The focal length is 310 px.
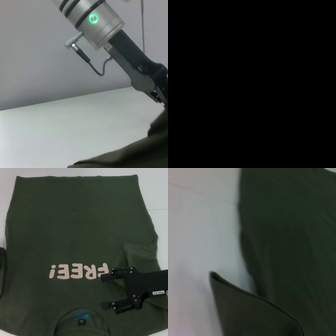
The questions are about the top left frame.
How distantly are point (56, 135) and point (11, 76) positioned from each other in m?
0.265

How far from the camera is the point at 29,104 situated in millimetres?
834

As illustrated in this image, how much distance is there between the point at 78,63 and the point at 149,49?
0.186 m

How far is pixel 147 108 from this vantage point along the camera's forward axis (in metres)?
0.678

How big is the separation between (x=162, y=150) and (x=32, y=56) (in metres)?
0.423

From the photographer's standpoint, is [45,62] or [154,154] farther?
[45,62]

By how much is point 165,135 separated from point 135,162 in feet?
0.229

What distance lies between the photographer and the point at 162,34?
83.2 cm

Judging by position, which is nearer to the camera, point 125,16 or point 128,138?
point 128,138

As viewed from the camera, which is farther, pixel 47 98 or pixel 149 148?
pixel 47 98

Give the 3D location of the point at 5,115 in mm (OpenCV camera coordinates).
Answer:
(-189, 76, 748)

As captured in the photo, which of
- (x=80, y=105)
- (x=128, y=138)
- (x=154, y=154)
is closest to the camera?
(x=154, y=154)

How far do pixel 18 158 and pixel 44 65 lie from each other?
315mm

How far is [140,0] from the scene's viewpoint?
2.610 ft

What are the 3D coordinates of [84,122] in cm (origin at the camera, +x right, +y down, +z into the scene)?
(0.1, 8.1, 65.3)

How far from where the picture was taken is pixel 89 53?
0.818 m

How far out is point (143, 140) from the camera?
20.76 inches

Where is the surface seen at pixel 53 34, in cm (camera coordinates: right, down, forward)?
(-7.6, -12.2, 78.6)

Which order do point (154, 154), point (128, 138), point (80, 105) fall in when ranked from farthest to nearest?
point (80, 105) → point (128, 138) → point (154, 154)

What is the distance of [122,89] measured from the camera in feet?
2.665

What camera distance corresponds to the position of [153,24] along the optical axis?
82.0 centimetres

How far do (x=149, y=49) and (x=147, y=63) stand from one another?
0.352 metres

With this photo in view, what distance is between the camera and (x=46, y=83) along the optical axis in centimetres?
82.3
